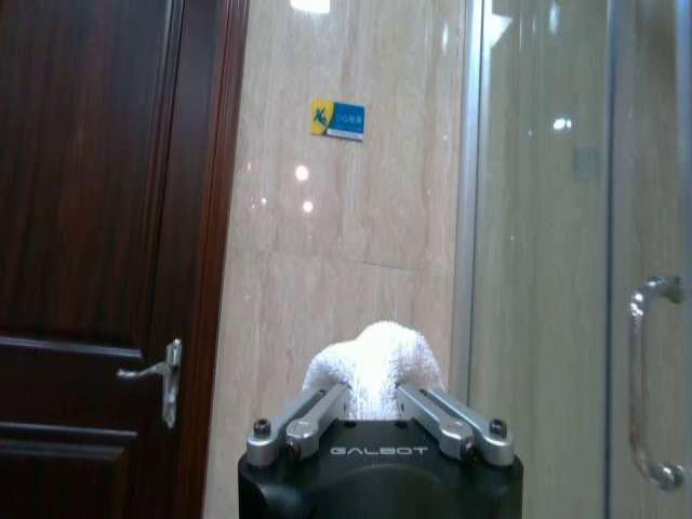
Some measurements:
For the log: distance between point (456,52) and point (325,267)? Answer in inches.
Approximately 19.4 inches.
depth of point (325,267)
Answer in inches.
Approximately 29.9 inches.
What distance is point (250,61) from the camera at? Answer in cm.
Approximately 78.4 centimeters.
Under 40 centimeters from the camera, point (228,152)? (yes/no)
No.
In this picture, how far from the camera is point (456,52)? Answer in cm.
Approximately 82.5 centimeters.
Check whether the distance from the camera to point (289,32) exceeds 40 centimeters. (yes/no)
Yes.
